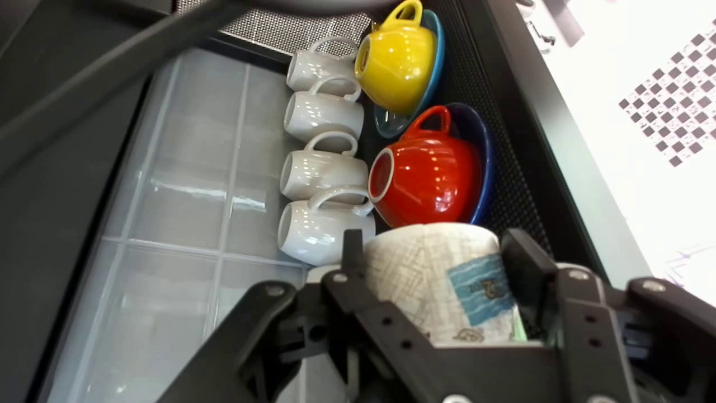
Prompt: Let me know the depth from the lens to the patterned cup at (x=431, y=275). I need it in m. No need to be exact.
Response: 0.13 metres

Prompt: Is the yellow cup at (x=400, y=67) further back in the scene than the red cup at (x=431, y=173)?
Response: yes

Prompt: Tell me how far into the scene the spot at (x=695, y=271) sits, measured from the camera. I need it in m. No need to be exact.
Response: 0.73 metres

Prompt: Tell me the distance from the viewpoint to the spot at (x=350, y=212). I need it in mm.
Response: 502 millimetres

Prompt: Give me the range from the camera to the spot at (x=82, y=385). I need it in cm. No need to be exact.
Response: 37 centimetres

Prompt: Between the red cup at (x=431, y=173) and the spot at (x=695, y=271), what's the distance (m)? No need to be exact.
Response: 0.70 metres

